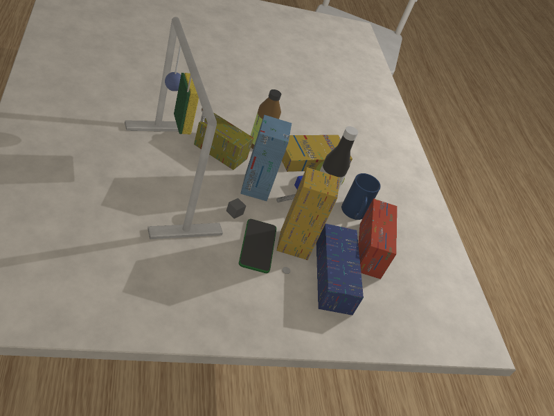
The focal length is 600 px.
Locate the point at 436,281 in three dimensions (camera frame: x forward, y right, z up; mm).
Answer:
(1418, 376, -172)

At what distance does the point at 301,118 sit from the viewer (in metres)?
1.734

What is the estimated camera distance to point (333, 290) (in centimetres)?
122.4

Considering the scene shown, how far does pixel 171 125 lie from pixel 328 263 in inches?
22.16

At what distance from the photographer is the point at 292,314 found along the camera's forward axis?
4.054 ft

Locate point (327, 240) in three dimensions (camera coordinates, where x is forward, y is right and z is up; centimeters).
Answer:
(131.9, 11.0, -7.1)

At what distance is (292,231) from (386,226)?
226 mm

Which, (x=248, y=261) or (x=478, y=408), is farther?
(x=478, y=408)

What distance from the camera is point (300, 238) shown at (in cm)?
130.8

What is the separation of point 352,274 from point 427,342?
21.8 cm

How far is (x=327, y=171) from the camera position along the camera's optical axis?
140.2cm

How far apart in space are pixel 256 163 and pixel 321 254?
0.256m

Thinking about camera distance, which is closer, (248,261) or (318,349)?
(318,349)

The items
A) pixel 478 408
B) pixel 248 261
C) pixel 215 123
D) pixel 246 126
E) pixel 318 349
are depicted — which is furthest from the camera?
pixel 478 408

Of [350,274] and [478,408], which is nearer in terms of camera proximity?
[350,274]

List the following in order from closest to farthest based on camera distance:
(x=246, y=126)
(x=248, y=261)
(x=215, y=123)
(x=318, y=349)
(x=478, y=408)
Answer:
(x=215, y=123) < (x=318, y=349) < (x=248, y=261) < (x=246, y=126) < (x=478, y=408)

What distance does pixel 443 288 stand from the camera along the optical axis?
1408 millimetres

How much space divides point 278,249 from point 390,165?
1.699ft

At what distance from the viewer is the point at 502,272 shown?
2.627 metres

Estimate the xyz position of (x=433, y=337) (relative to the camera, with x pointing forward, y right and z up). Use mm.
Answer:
(1295, 336, -278)

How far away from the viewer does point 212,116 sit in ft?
3.622

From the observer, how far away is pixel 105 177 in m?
1.363

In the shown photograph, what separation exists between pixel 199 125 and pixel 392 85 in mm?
810
